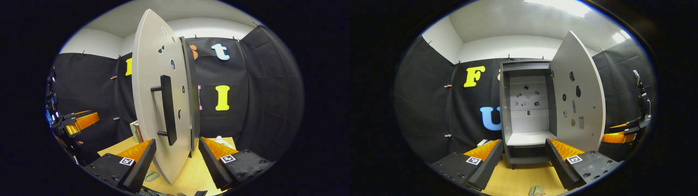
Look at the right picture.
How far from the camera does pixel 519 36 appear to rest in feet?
4.31

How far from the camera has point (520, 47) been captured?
1231 millimetres

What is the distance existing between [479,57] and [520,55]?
2.235 feet

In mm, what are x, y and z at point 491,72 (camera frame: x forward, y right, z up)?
(1031, -396, 401)

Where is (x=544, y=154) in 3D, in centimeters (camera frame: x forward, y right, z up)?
(56.2, 17.6, -50.4)

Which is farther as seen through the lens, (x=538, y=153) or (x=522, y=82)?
(x=522, y=82)

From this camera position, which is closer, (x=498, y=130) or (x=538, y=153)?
(x=538, y=153)

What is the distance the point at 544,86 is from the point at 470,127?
1.01m

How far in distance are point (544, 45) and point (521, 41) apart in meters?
0.43

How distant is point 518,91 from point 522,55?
73.8 cm

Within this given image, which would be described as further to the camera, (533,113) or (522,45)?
(522,45)

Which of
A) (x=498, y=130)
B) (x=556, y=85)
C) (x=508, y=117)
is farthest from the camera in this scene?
(x=498, y=130)

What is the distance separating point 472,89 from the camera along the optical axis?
0.96m

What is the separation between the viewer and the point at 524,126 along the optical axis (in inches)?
31.78

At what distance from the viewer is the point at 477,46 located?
1.18 metres

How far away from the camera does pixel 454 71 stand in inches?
36.60

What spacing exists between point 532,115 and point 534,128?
149 mm

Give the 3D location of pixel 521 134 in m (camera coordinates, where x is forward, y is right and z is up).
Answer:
(0.718, -0.008, -0.355)

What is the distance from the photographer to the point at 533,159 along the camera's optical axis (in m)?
0.49

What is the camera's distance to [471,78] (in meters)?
0.98

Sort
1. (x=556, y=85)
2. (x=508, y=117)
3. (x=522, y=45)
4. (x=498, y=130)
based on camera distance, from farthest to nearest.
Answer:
(x=522, y=45) > (x=498, y=130) > (x=508, y=117) > (x=556, y=85)

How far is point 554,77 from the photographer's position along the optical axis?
56.3 centimetres

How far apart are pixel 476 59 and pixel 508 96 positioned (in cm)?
99.3
